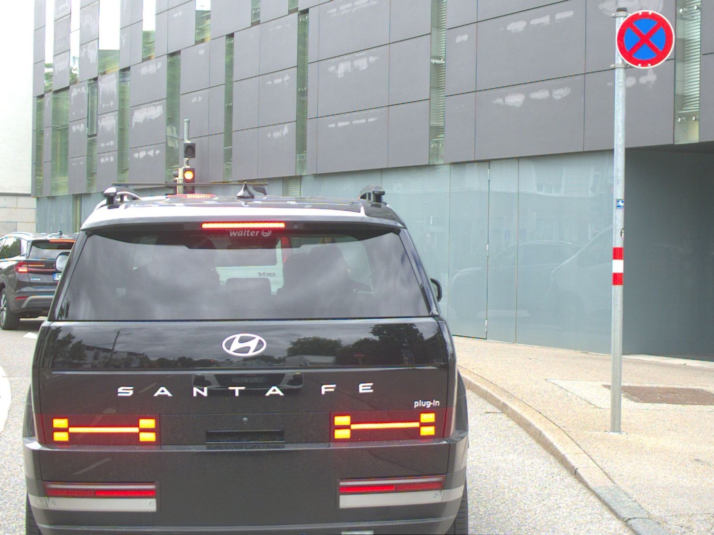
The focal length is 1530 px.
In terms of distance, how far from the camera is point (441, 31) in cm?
2515

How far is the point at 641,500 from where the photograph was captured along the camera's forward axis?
8731 mm

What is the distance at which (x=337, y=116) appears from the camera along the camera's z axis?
94.2 ft

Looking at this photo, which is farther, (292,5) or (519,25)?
(292,5)

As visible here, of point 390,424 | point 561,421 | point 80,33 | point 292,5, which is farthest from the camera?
point 80,33

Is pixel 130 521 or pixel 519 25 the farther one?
pixel 519 25

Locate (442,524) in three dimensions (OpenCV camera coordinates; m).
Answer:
(0.32, 0.98, 5.84)

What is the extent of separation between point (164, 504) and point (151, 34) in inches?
1360

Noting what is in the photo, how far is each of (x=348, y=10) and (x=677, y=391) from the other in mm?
15192

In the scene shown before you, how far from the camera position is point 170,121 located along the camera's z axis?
38.0 meters

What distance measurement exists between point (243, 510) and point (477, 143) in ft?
60.8

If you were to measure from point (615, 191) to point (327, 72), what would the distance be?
377 inches

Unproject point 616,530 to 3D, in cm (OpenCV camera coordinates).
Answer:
(138, 139, 812)

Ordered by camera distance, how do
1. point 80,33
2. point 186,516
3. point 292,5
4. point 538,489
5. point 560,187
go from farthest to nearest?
point 80,33 > point 292,5 > point 560,187 > point 538,489 > point 186,516

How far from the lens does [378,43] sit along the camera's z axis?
27.2m

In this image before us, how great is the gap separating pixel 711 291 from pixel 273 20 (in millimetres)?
13812

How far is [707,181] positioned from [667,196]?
2.18ft

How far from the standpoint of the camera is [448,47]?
25051 mm

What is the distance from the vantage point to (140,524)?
577 cm

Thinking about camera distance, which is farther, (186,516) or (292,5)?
(292,5)

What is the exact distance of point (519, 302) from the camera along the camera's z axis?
2314 cm

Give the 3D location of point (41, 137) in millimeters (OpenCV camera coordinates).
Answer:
(-11432, -4712, 55491)

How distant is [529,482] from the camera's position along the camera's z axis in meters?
9.62
